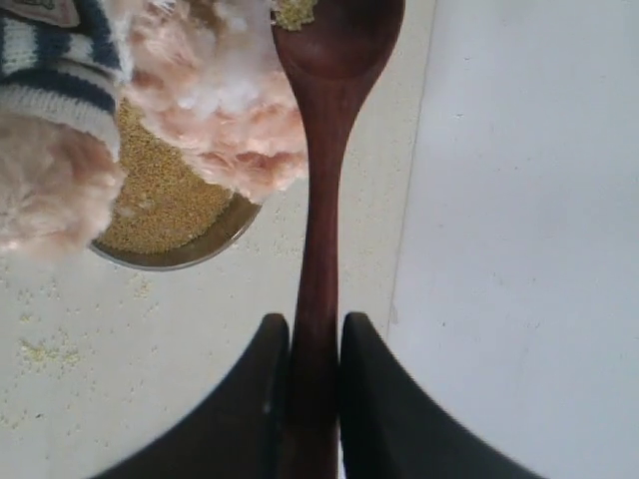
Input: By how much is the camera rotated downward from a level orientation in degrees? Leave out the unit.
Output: 46
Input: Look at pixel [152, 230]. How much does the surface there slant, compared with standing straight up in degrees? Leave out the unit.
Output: 81
